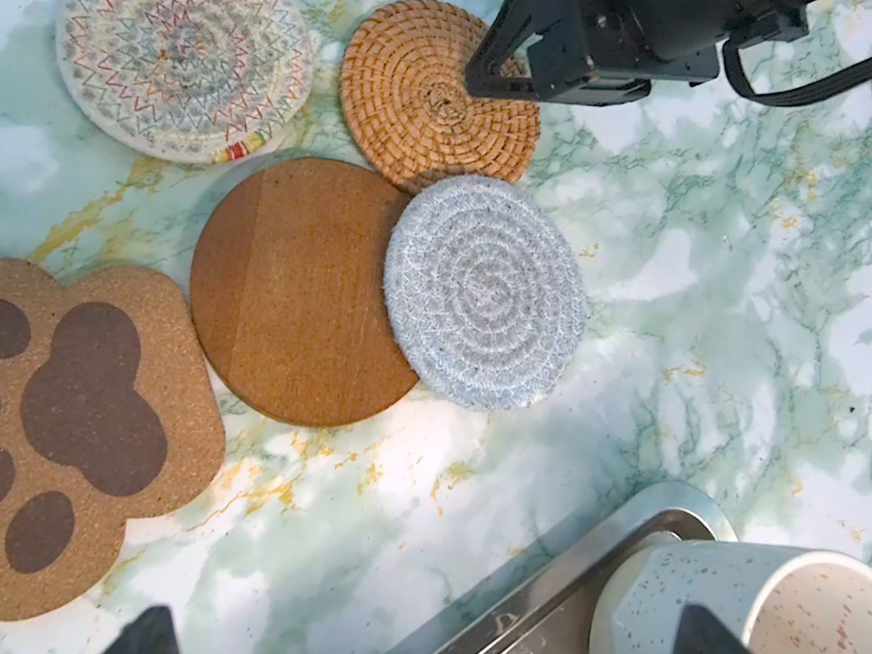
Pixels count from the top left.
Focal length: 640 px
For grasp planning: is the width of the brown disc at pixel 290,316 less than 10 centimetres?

Yes.

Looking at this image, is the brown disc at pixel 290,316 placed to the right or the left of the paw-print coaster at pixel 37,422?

Right.

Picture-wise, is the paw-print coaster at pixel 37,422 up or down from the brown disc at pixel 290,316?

Down.

